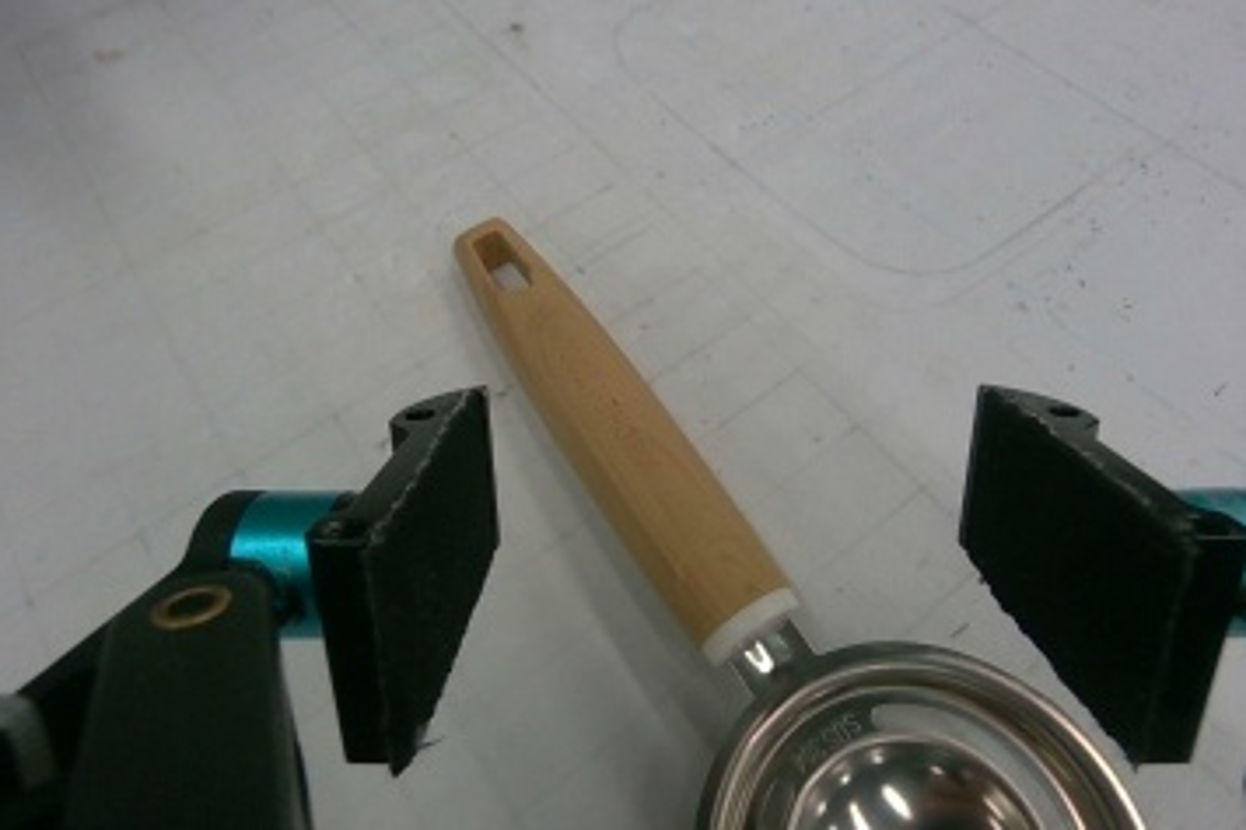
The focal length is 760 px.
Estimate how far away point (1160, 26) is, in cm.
23.5
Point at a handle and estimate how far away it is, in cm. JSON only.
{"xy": [628, 453], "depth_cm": 15.0}
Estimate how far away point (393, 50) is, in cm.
24.8
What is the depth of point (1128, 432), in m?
0.17
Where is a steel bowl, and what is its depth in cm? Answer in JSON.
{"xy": [901, 761], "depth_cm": 13.1}
